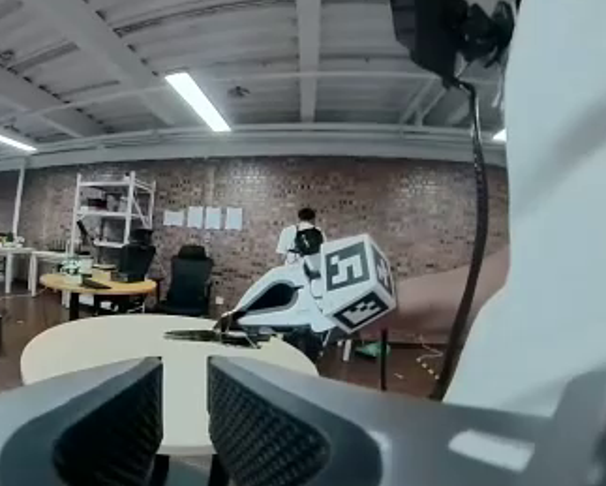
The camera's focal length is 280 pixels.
[request] Estimate how far from the lens the spot at (21, 113) is.
[reply] 1.84 meters
[request] Tell me the distance between the camera and the spot at (409, 92).
[reply] 2.55 meters
[request] What depth would a depth sensor at the camera report for the spot at (45, 57)?
[reply] 1.36 meters
[request] Give me the range from the camera to the spot at (430, 235).
[reply] 3.05 meters
[request] How far back from the lens is the spot at (242, 258)?
[reply] 2.91 meters
[request] whats closer to the camera the spot at (106, 102) or the spot at (38, 349)
[reply] the spot at (38, 349)
